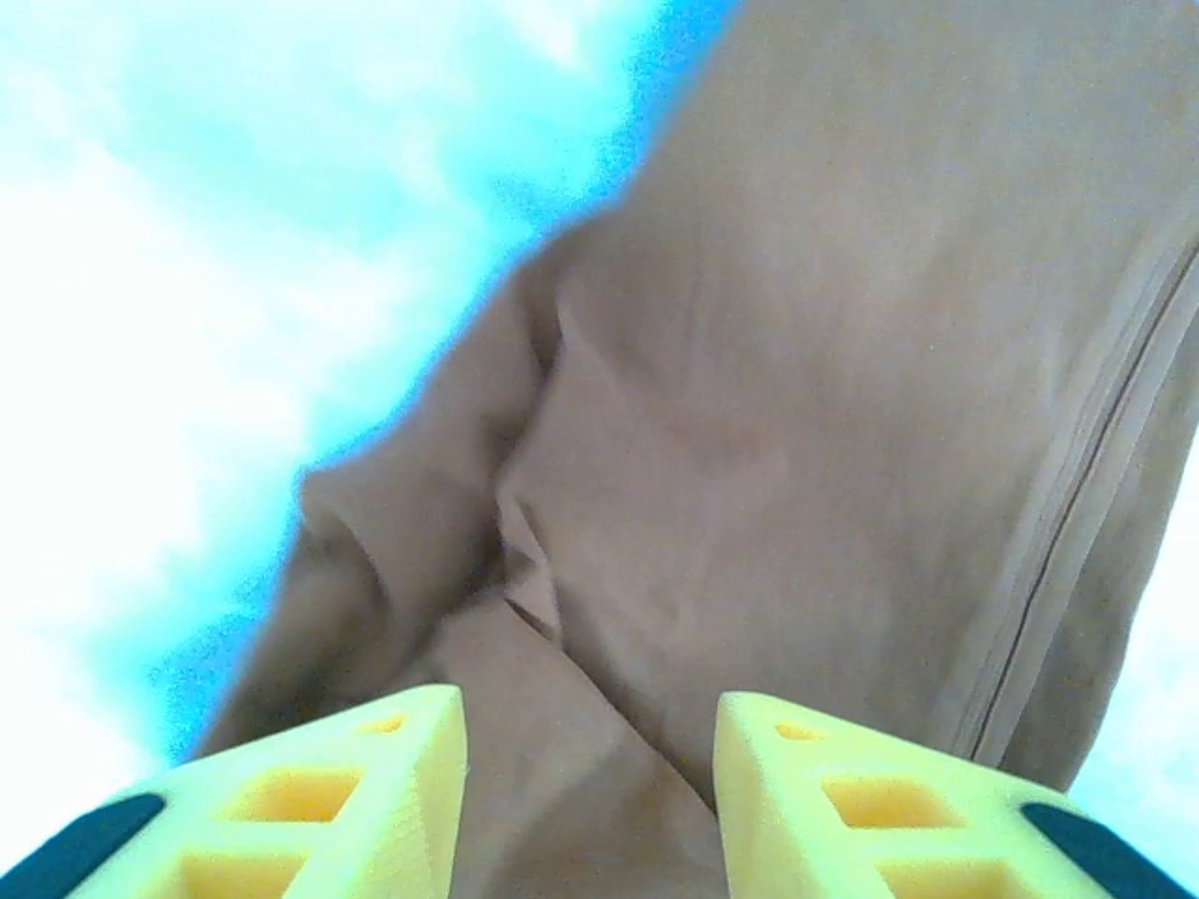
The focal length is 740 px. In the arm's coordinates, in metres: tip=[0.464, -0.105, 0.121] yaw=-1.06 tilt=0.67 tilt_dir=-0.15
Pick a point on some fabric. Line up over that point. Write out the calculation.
Fabric: pixel (821, 429)
Where the gripper would land: (412, 607)
Offset right in the image: about 0.135 m
Offset up in the image: about 0.052 m
Image right, in the arm's axes = (cos(yaw), sin(yaw)) = (cos(-1.06), sin(-1.06)) = (0.489, -0.872)
Image up, in the arm's axes = (-sin(yaw), cos(yaw)) = (0.872, 0.489)
Move = offset right * image right + offset up * image up = 0.135 * (0.489, -0.872) + 0.052 * (0.872, 0.489) = (0.111, -0.092) m
Target = tip + move = (0.464, -0.105) + (0.111, -0.092) = (0.575, -0.197) m
Length of the move = sqrt(0.111^2 + (-0.092)^2) = 0.144 m
Lined up already (within 0.02 m)? 0.144 >= 0.02, so no
